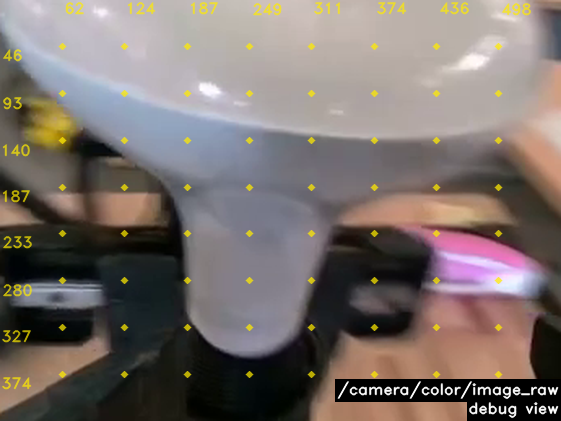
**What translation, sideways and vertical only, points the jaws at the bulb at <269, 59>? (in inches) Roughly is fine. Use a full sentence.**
To face the bulb at <269, 59> head-on, the hand should translate 1in to the left and 2in up.

